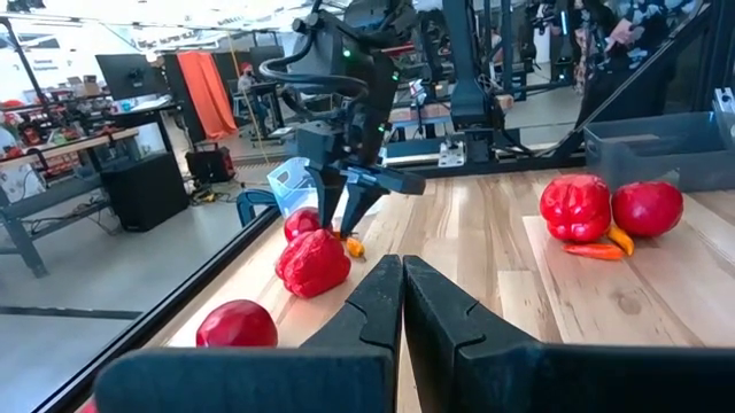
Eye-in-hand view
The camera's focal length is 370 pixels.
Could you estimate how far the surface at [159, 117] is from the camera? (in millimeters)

Approximately 3837 mm.

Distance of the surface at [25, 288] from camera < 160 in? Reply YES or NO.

YES

